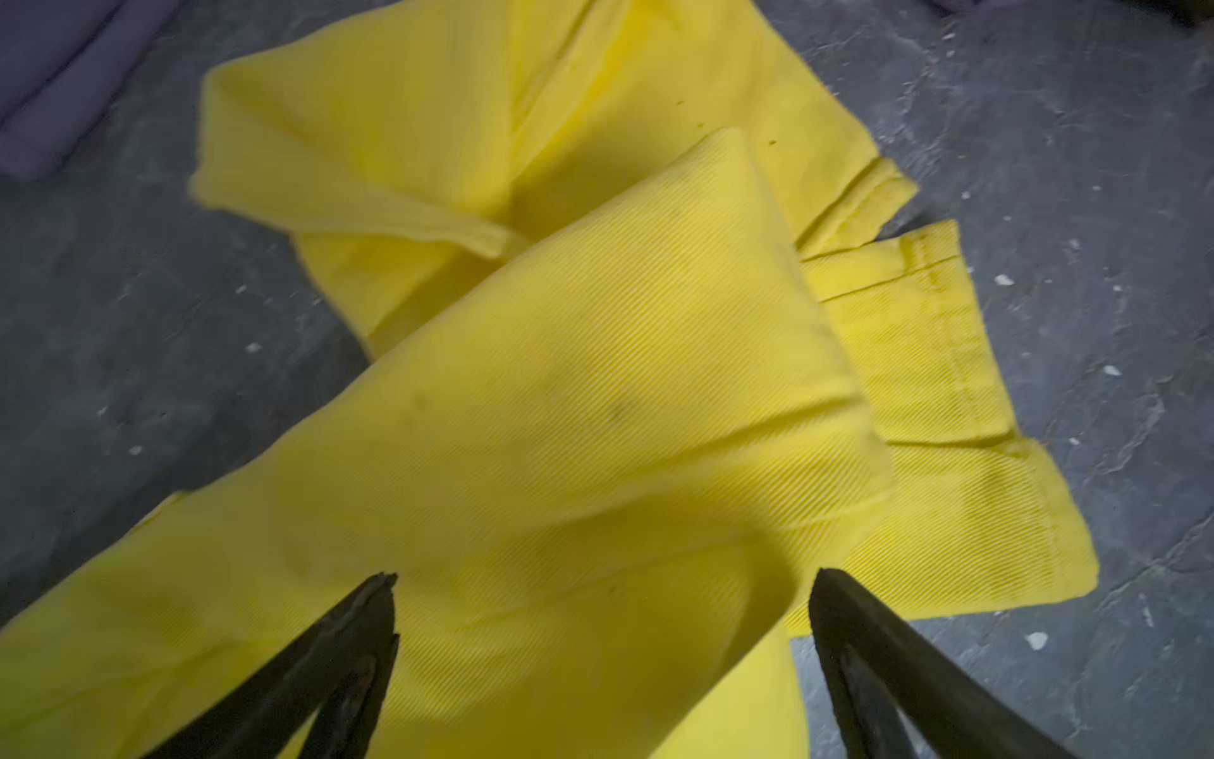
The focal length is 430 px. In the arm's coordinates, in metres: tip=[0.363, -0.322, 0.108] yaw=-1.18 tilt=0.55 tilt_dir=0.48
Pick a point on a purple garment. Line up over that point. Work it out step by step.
Purple garment: at (103, 30)
Spot straight below the gripper: (618, 500)
Gap right in the picture ≈ -0.232 m
Gap up in the picture ≈ 0.200 m
Picture right, in the arm's axes = (cos(yaw), sin(yaw)) = (cos(-1.18), sin(-1.18)) = (0.381, -0.925)
Picture up, in the arm's axes = (-sin(yaw), cos(yaw)) = (0.925, 0.381)
Move = gap right * picture right + gap up * picture up = -0.232 * (0.381, -0.925) + 0.200 * (0.925, 0.381) = (0.097, 0.291) m
New position = tip + move = (0.363, -0.322) + (0.097, 0.291) = (0.460, -0.031) m
Distance to move = sqrt(0.097^2 + 0.291^2) = 0.307 m
Lined up already (within 0.02 m)? 0.307 >= 0.02, so no
